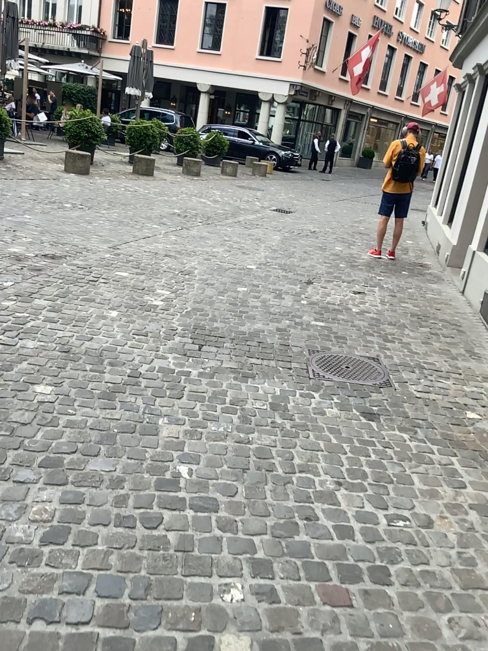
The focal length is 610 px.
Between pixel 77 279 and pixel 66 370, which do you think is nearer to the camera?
pixel 66 370

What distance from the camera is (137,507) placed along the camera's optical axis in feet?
7.15

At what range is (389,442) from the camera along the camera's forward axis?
2954 mm

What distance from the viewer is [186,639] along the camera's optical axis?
1.65m

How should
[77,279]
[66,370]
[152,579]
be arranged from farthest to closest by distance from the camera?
[77,279]
[66,370]
[152,579]

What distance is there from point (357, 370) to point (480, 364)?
1041mm

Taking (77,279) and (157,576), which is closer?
(157,576)

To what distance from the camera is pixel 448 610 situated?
1.89 m

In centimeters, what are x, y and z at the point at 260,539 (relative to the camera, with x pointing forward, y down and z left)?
(211, 74, -6)

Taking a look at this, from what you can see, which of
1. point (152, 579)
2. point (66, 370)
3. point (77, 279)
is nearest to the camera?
point (152, 579)

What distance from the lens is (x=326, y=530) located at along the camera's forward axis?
7.24ft

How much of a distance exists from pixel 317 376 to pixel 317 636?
204cm

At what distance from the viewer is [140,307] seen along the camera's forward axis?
4.44 meters

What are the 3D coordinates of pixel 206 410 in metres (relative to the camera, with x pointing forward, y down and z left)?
(3.02, 0.42, 0.19)

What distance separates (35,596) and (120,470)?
702 millimetres

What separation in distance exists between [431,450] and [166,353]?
5.31 ft

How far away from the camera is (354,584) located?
1947 millimetres

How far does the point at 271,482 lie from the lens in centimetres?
247

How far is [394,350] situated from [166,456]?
231 cm

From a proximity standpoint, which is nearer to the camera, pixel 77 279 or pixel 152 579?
pixel 152 579

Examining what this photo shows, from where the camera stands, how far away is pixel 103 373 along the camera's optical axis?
129 inches

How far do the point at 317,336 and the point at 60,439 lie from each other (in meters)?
2.28

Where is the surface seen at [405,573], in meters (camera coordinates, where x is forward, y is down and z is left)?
(2.03, 0.82, -0.54)
